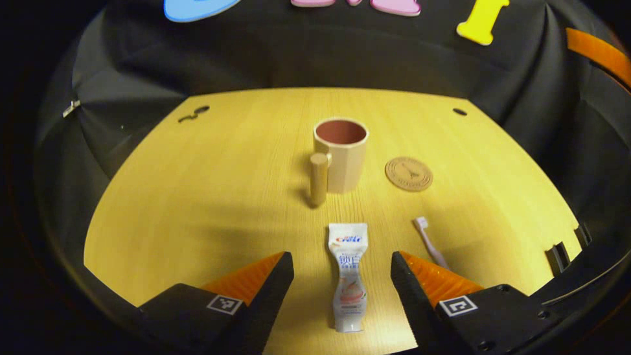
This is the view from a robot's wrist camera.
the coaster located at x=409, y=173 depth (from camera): 34 centimetres
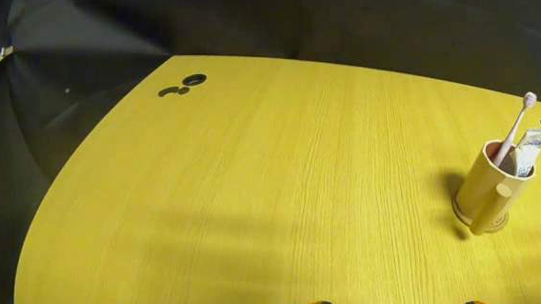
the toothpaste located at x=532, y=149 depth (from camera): 24 centimetres
